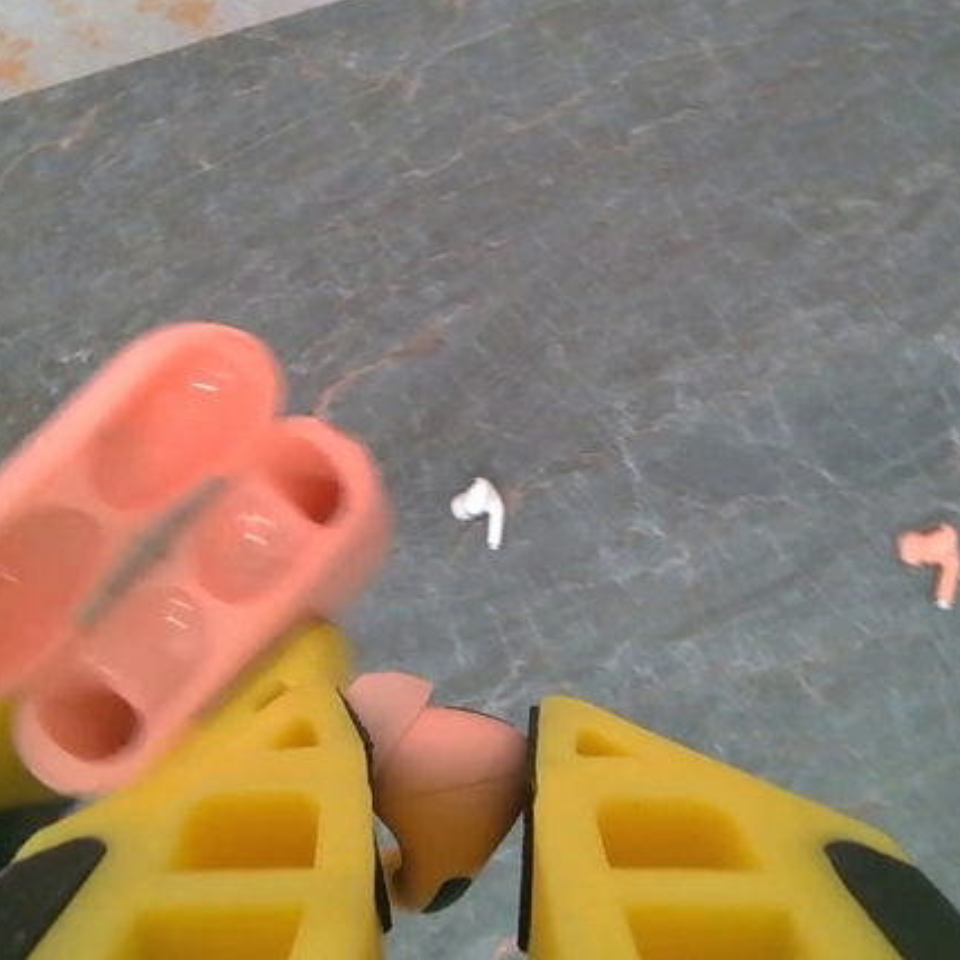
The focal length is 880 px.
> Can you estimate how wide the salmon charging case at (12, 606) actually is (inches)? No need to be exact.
2
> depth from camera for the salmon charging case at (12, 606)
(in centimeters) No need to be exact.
11
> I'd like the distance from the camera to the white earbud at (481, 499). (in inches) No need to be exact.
16
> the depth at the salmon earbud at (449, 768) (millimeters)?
91
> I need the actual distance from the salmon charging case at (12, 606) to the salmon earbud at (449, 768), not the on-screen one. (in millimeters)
63
